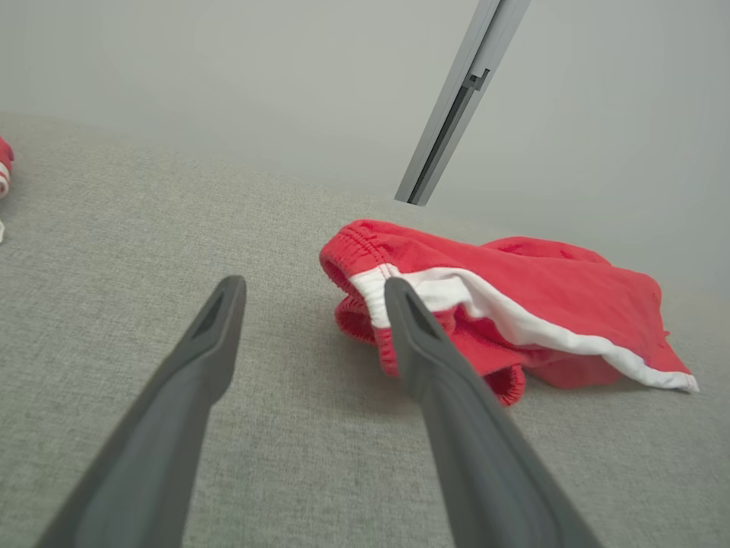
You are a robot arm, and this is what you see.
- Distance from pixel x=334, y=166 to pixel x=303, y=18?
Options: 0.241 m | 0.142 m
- 0.241 m
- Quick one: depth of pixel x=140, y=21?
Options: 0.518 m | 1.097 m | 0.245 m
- 0.518 m
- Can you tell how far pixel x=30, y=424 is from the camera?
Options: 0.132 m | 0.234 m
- 0.132 m
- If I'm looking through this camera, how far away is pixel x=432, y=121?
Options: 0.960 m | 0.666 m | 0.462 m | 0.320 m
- 0.666 m
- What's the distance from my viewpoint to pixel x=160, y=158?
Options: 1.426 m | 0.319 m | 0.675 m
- 0.319 m
